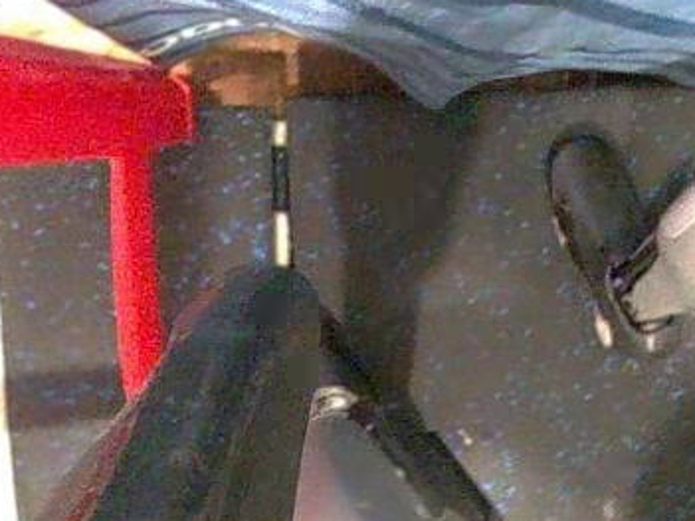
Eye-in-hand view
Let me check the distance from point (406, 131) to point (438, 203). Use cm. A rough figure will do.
6 cm.
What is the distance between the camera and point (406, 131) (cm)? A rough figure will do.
65 cm.
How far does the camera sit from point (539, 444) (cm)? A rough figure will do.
69 cm.
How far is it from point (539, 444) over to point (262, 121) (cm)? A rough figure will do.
36 cm.
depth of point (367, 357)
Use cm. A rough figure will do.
68 cm.
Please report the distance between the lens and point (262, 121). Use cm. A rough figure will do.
66 cm.
